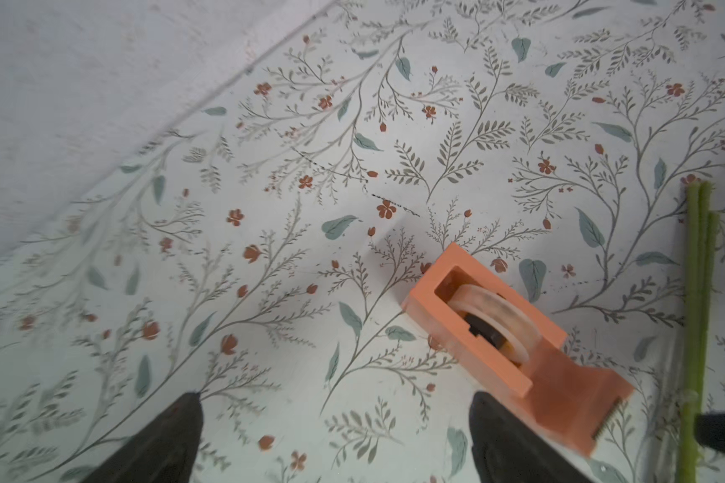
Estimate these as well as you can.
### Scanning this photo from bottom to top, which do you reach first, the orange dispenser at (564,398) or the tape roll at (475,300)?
The orange dispenser.

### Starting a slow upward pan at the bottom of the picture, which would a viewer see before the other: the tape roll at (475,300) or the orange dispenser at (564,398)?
The orange dispenser.

